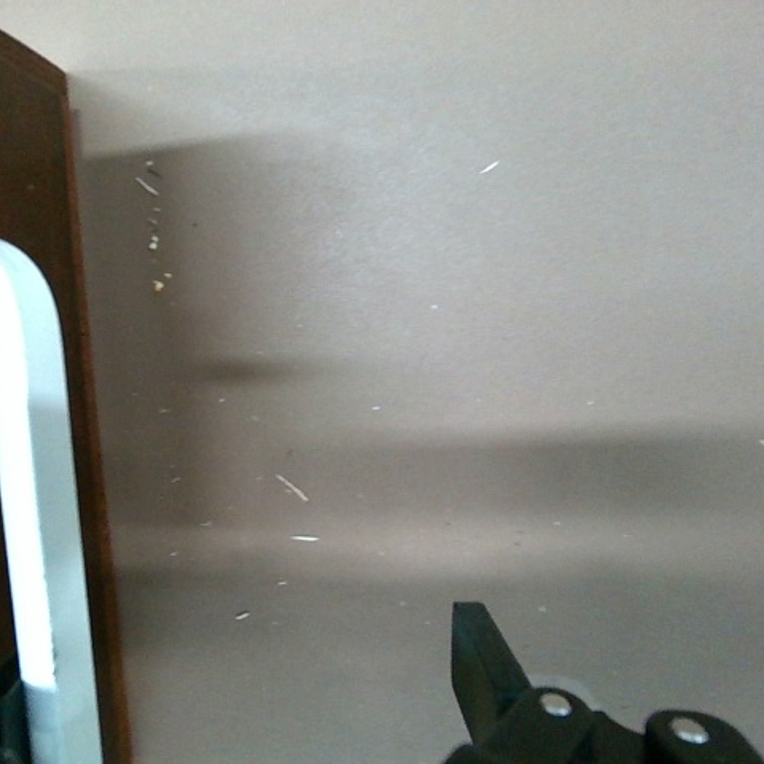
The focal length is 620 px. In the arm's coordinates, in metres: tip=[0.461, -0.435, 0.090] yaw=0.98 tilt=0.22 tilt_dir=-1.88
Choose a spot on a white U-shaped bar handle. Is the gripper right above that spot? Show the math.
White U-shaped bar handle: at (11, 295)
Going straight down, the gripper lands at: (337, 499)
Offset right in the image ≈ -0.031 m
Offset up in the image ≈ 0.088 m
Image right, in the arm's axes = (cos(yaw), sin(yaw)) = (cos(0.98), sin(0.98)) = (0.557, 0.830)
Image up, in the arm's axes = (-sin(yaw), cos(yaw)) = (-0.830, 0.557)
Move = offset right × image right + offset up × image up = -0.031 × (0.557, 0.830) + 0.088 × (-0.830, 0.557) = (-0.090, 0.023) m
Target = tip + move = (0.461, -0.435) + (-0.090, 0.023) = (0.371, -0.412) m
Length of the move = √((-0.090)² + 0.023²) = 0.093 m
Lined up (within 0.02 m)? 0.093 ≥ 0.02, so no
